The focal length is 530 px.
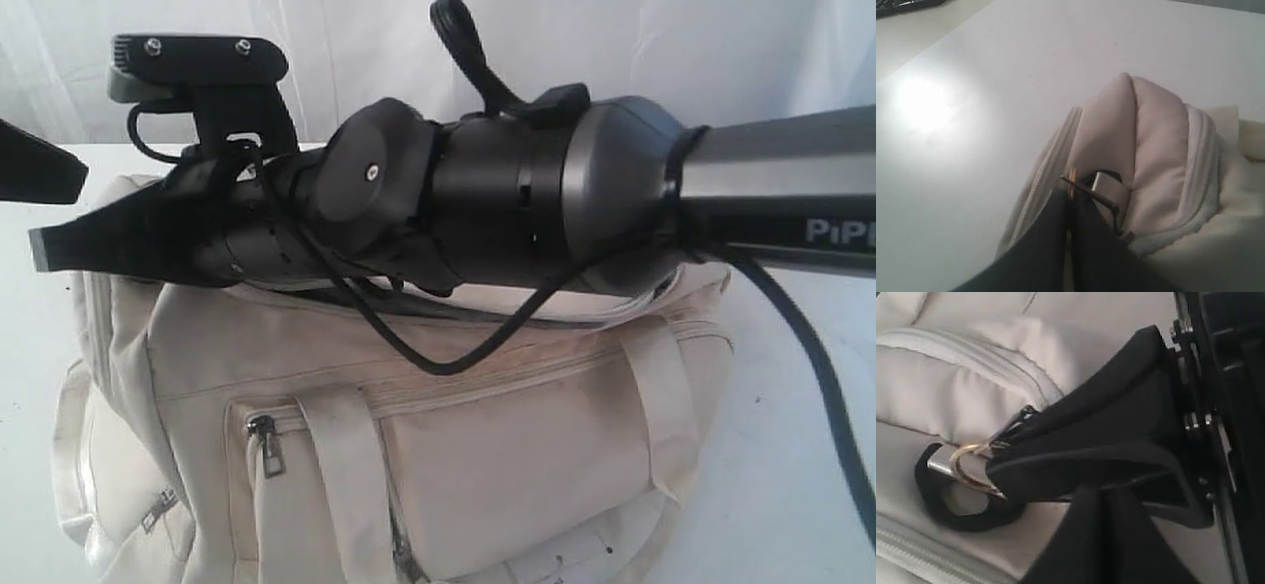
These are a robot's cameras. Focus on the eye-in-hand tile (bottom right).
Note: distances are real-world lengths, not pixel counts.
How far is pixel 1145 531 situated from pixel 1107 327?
0.262 meters

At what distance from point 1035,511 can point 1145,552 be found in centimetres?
14.5

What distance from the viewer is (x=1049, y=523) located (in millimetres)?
228

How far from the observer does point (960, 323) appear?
347 mm

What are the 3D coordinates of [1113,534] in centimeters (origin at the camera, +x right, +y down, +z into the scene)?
(0.8, 1.7, 9.5)

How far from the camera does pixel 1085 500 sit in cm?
10.7

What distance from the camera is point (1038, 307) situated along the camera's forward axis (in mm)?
350

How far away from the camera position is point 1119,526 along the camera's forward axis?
0.317 ft

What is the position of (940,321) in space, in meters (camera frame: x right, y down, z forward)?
(-0.086, -0.077, 0.350)

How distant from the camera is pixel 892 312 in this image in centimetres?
35.0

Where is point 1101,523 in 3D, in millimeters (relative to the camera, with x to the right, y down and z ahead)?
(6, 15, 98)

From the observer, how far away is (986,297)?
35.2 cm

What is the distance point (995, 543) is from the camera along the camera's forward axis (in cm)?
22.2

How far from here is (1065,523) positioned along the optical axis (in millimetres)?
99
